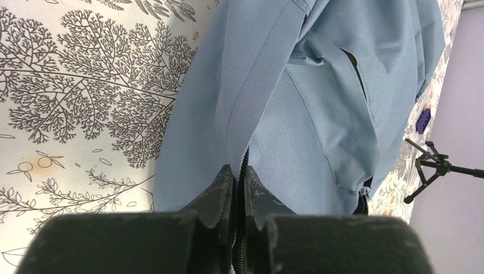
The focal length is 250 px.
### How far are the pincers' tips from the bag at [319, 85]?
approx. 13.2 cm

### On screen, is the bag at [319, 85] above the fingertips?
yes

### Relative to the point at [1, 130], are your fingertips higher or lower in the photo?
lower

